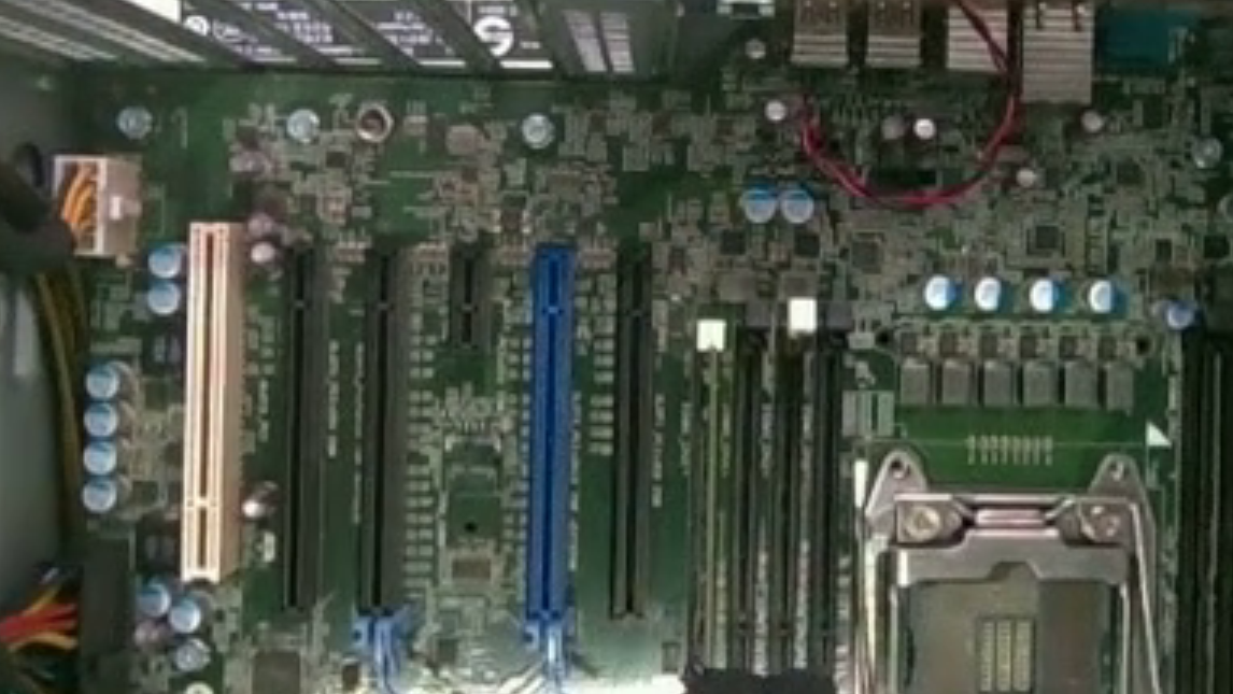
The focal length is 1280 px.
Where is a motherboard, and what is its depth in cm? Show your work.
Pixel: (521, 401)
Endpoints: (89, 505), (1184, 440)
Size in pixels = √((1184 − 89)² + (505 − 440)²) = 1097 px
Real size ≈ 27.3 cm
Distance = focal length × real size ÷ size in pixels = 1280 × 27.3 ÷ 1097 = 31.9 cm
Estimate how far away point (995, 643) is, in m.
0.32
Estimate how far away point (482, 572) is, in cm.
31.8
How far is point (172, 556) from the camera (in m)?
0.31
